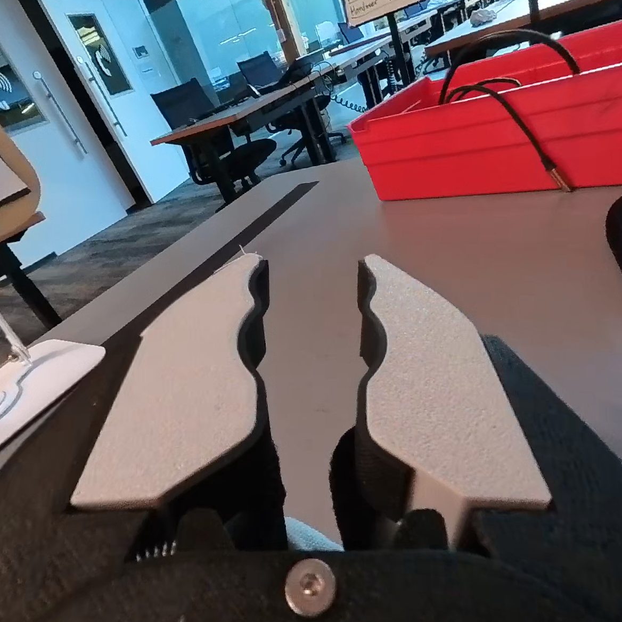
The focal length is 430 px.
(1) Let me know the depth of the spot at pixel column 508, row 260. Give it in inches. Leave out the unit.
Solution: 13.2
(2) Could you estimate how far the spot at pixel column 385, row 45 is from the camera in inches? Leave out the unit.
Solution: 140.7
(3) How far does the spot at pixel column 65, row 311 lie from the point of view of this shot in inches? Leave out the unit.
Solution: 114.1
